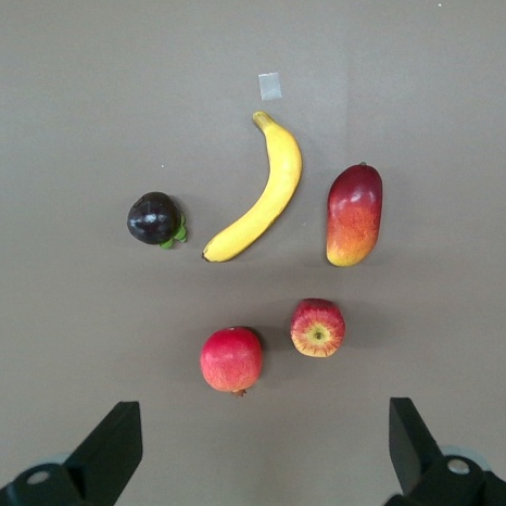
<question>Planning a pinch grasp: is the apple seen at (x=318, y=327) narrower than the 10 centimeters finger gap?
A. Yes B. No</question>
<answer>A</answer>
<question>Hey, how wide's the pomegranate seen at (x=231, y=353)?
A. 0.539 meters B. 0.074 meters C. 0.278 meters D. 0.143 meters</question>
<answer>B</answer>
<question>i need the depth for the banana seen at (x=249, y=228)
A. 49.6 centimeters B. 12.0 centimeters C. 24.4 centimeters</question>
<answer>A</answer>
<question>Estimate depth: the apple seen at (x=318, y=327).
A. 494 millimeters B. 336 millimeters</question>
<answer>A</answer>
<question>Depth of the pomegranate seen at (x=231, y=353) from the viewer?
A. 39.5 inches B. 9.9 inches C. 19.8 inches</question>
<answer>C</answer>
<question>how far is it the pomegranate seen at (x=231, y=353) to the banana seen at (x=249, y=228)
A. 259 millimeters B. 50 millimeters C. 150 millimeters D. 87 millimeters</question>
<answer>C</answer>
